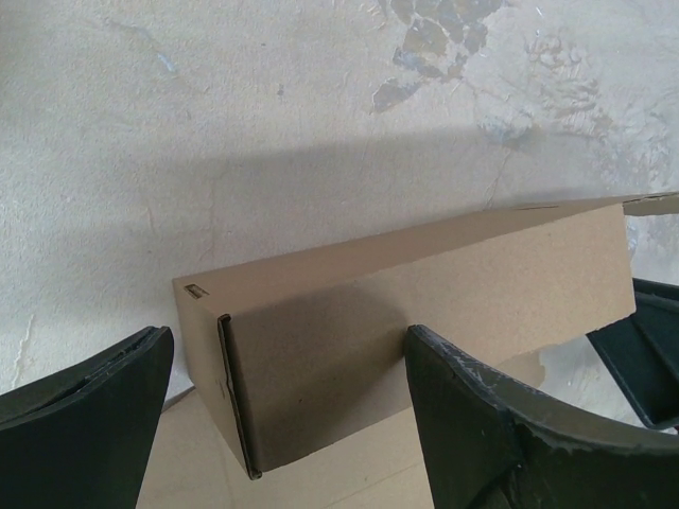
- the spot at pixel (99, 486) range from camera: 92 millimetres
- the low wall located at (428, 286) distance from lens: 154 millimetres
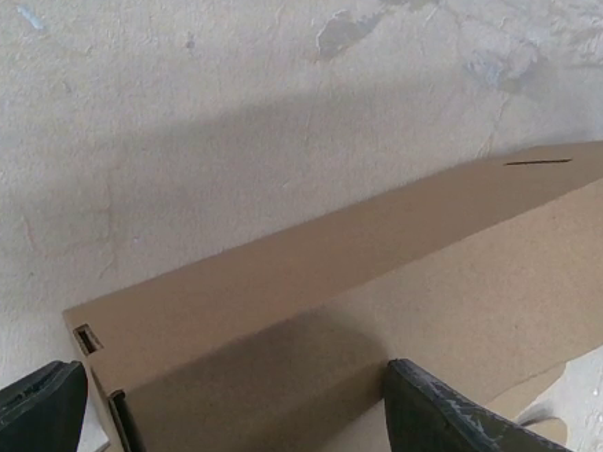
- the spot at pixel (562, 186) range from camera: 191 millimetres
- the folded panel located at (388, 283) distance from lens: 149 millimetres
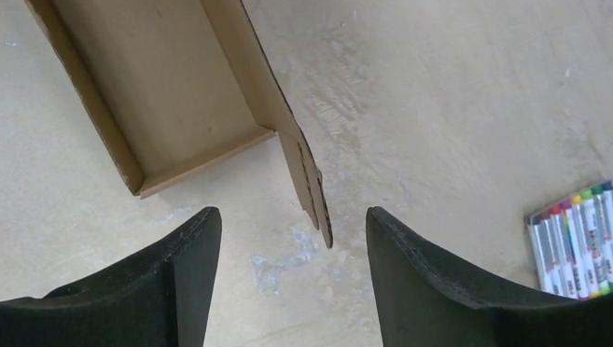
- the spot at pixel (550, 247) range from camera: 368 millimetres
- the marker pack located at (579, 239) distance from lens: 378 millimetres
